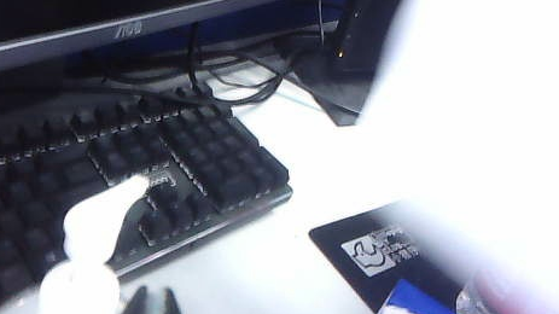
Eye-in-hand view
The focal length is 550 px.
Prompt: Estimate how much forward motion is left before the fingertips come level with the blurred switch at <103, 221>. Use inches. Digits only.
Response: 3.2

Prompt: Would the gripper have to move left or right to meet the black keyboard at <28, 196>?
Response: left

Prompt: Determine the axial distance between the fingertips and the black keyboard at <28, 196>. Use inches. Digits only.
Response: 8.3

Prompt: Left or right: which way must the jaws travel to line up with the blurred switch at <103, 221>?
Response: left

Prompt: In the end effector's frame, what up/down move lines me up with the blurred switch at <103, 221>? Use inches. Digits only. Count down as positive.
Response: 2.4

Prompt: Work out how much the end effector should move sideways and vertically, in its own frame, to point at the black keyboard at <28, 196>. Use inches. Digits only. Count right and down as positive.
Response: -4.3, 6.4

